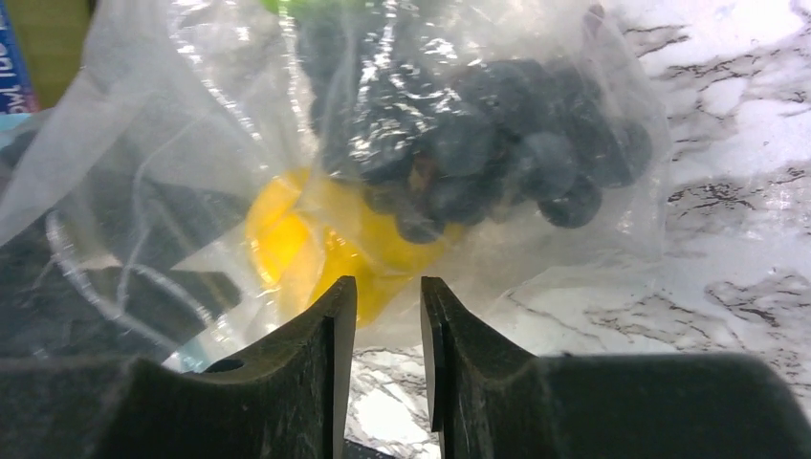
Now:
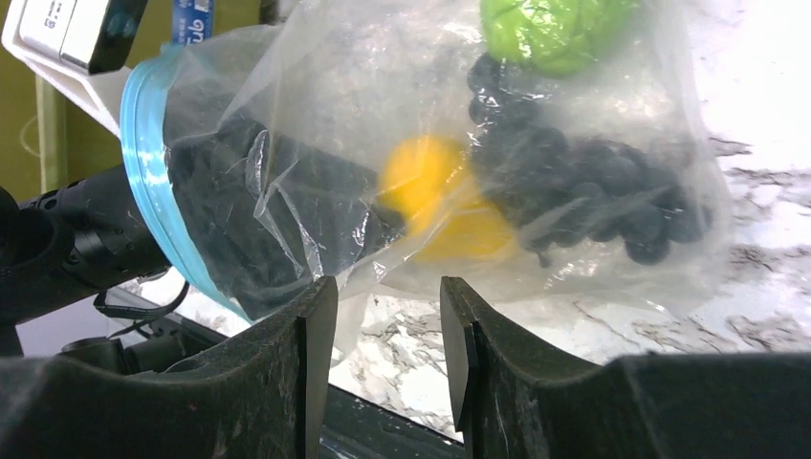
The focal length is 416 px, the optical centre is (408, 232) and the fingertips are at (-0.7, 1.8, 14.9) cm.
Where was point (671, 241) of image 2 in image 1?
[601, 188]
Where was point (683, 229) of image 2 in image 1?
[611, 169]
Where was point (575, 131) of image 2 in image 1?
[446, 64]
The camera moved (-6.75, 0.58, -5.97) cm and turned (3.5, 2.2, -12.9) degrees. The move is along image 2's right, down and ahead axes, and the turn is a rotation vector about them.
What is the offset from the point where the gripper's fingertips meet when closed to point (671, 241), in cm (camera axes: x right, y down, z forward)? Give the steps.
Match in image 1: (601, 188)
Lens distortion: small
Corrected for the turn = (601, 188) rotated by (-3.5, -2.2, 12.9) degrees = (584, 255)
Shift in x = 584 - 671 = -87 px
Pixels from centre = 584 - 408 = 176 px
Depth = (focal length * move right - pixels from centre * move ahead) / shift = (416 * (-6.75) - 176 * (-5.97)) / (-87) = (-2808 - (-1050.72)) / (-87) = -1757.28 / (-87) = 20.2 cm
Right of the camera = (x - centre x) * depth / focal length = (671 - 408) * 20.2 / 416 = 12.8 cm
Down from the camera = (y - centre y) * depth / focal length = (241 - 232) * 20.2 / 416 = 0.4 cm
Offset = (right, down, depth) - fingertips = (12.8, 0.4, 20.2) - (-0.7, 1.8, 14.9) = (13.5, -1.4, 5.3) cm
Between the fingers? no
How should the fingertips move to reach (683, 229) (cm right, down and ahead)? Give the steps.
Match in image 1: (611, 169)
Lens distortion: small
Corrected for the turn = (611, 169) rotated by (-3.5, -2.2, 12.9) degrees = (597, 239)
Shift in x = 597 - 683 = -86 px
Pixels from centre = 597 - 408 = 189 px
Depth = (focal length * move right - pixels from centre * move ahead) / shift = (416 * (-6.75) - 189 * (-5.97)) / (-86) = (-2808 - (-1128.33)) / (-86) = -1679.67 / (-86) = 19.5 cm
Right of the camera = (x - centre x) * depth / focal length = (683 - 408) * 19.5 / 416 = 12.9 cm
Down from the camera = (y - centre y) * depth / focal length = (229 - 232) * 19.5 / 416 = -0.1 cm
Offset = (right, down, depth) - fingertips = (12.9, -0.1, 19.5) - (-0.7, 1.8, 14.9) = (13.6, -1.9, 4.6) cm
Between the fingers? no
